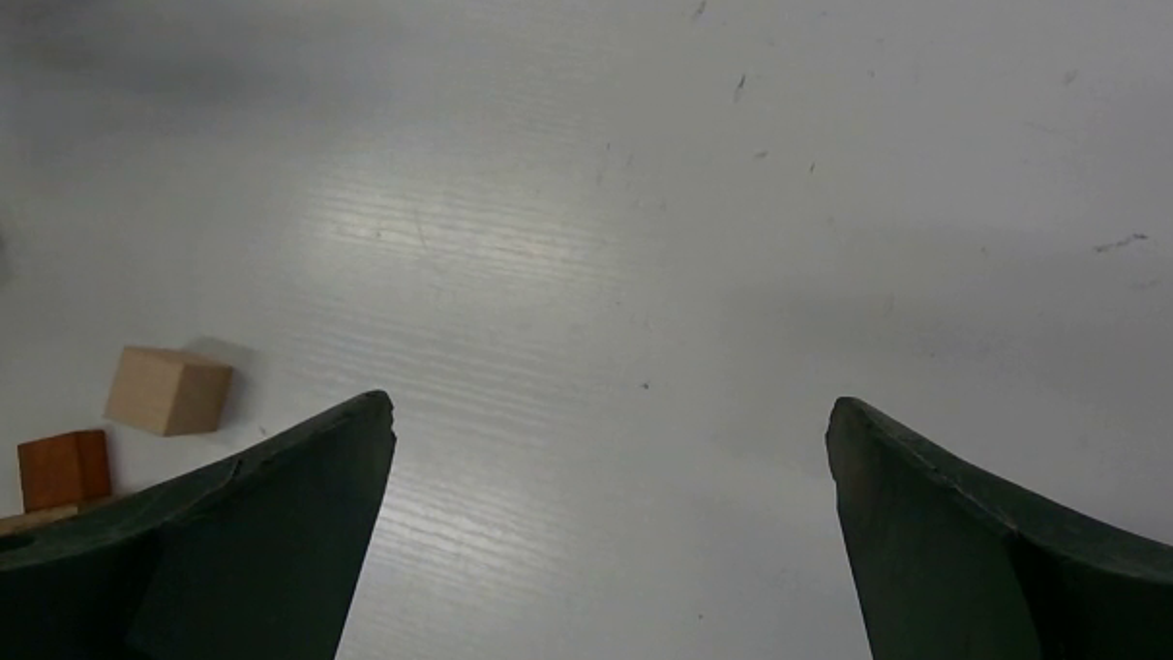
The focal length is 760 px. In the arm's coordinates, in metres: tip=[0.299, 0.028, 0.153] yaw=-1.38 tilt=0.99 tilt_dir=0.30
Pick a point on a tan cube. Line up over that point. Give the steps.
Tan cube: pixel (165, 390)
Spot straight below the gripper: (688, 406)
Gap right in the picture ≈ -0.201 m
Gap up in the picture ≈ 0.004 m
Picture right, in the arm's axes = (cos(yaw), sin(yaw)) = (cos(-1.38), sin(-1.38)) = (0.190, -0.982)
Picture up, in the arm's axes = (-sin(yaw), cos(yaw)) = (0.982, 0.190)
Move = gap right × picture right + gap up × picture up = -0.201 × (0.190, -0.982) + 0.004 × (0.982, 0.190) = (-0.034, 0.198) m
Target = tip + move = (0.299, 0.028) + (-0.034, 0.198) = (0.265, 0.226) m
Distance to move = √((-0.034)² + 0.198²) = 0.201 m
Lined up already (within 0.02 m)? 0.201 ≥ 0.02, so no
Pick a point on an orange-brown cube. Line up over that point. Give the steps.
Orange-brown cube: pixel (66, 471)
Spot straight below the gripper: (688, 406)
Gap right in the picture ≈ -0.258 m
Gap up in the picture ≈ -0.030 m
Picture right, in the arm's axes = (cos(yaw), sin(yaw)) = (cos(-1.38), sin(-1.38)) = (0.190, -0.982)
Picture up, in the arm's axes = (-sin(yaw), cos(yaw)) = (0.982, 0.190)
Move = gap right × picture right + gap up × picture up = -0.258 × (0.190, -0.982) + (-0.030) × (0.982, 0.190) = (-0.078, 0.248) m
Target = tip + move = (0.299, 0.028) + (-0.078, 0.248) = (0.221, 0.276) m
Distance to move = √((-0.078)² + 0.248²) = 0.260 m
Lined up already (within 0.02 m)? 0.260 ≥ 0.02, so no
